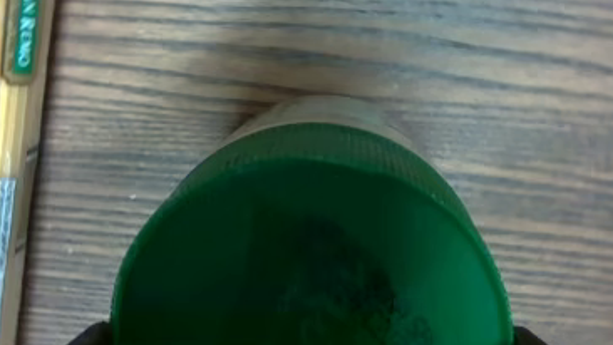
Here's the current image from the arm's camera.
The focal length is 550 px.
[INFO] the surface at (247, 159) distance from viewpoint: 3 inches
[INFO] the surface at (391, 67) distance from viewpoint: 6 inches
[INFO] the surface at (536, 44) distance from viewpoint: 6 inches
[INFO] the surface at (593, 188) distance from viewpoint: 6 inches
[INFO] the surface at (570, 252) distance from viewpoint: 7 inches
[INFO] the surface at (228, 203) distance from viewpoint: 3 inches
